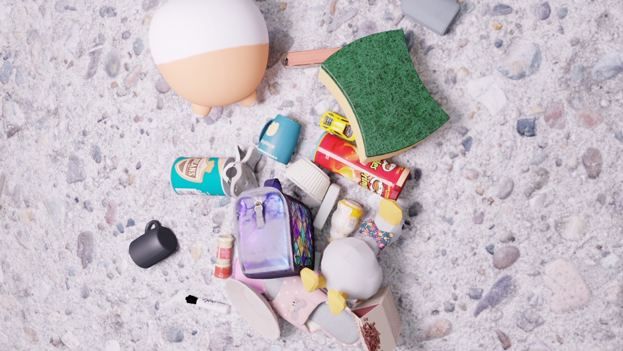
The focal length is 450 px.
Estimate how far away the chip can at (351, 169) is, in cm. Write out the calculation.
Edges: (314, 147), (403, 187)
Actual size across the line of sight ≈ 22.3 cm
Size in the image = √((403 − 314)² + (187 − 147)²) = 98 px
Distance = focal length × actual size / size in the image = 450 × 22.3 / 98 = 102.4 cm
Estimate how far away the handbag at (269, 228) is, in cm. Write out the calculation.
Edges: (273, 178), (273, 278)
Actual size across the line of sight ≈ 22.4 cm
Size in the image = 278 − 178 = 100 px
Distance = focal length × actual size / size in the image = 450 × 22.4 / 100 = 100.8 cm
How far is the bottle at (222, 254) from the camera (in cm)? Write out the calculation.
Edges: (227, 234), (221, 278)
Actual size across the line of sight ≈ 11.4 cm
Size in the image = √((227 − 221)² + (278 − 234)²) = 44 px
Distance = focal length × actual size / size in the image = 450 × 11.4 / 44 = 116.6 cm
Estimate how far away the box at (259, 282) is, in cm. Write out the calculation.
Edges: (231, 275), (318, 268)
Actual size across the line of sight ≈ 22.0 cm
Size in the image = √((318 − 231)² + (275 − 268)²) = 87 px
Distance = focal length × actual size / size in the image = 450 × 22.0 / 87 = 113.8 cm
